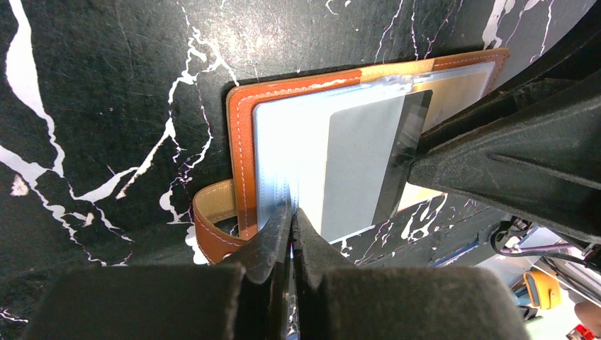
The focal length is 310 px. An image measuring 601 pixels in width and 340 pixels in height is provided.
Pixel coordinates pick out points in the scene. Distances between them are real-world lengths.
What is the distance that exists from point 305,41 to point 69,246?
117 mm

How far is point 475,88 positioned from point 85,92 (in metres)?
0.18

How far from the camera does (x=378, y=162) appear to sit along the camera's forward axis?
15.6 centimetres

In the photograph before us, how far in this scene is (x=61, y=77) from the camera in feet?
0.27

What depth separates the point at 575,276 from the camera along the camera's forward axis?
636mm

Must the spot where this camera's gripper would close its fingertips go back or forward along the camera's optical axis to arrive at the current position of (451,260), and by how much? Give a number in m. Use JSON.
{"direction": "forward", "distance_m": 0.203}

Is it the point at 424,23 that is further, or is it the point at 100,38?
the point at 424,23

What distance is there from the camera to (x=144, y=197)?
11.7 cm

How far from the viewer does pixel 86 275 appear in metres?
0.03

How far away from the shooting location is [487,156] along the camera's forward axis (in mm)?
129

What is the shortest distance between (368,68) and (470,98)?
82 mm

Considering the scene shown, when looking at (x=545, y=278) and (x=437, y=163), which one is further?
(x=545, y=278)

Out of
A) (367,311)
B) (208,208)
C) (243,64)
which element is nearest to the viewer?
(367,311)

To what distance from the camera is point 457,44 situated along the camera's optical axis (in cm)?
15.1

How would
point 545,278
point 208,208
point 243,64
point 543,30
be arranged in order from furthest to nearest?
1. point 545,278
2. point 543,30
3. point 208,208
4. point 243,64

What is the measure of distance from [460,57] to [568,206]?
0.08 m

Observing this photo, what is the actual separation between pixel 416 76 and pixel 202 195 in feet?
0.36

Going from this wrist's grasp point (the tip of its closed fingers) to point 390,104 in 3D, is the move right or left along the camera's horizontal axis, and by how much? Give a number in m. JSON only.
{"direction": "right", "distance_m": 0.046}

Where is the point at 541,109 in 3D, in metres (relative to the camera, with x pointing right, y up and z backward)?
(0.095, 0.024, -0.116)

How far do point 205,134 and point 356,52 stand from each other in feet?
0.23

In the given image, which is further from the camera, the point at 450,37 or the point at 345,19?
the point at 450,37

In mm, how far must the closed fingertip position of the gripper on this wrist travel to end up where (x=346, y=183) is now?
31

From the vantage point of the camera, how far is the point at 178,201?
12.6 centimetres

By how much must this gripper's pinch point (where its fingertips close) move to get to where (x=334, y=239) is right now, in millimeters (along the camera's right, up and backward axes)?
(25, -21, -29)

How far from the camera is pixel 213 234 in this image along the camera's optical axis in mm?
118

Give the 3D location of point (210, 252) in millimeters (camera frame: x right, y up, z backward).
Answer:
(-34, -32, -122)

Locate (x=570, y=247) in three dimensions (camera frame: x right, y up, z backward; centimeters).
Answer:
(38.8, -10.5, -42.6)
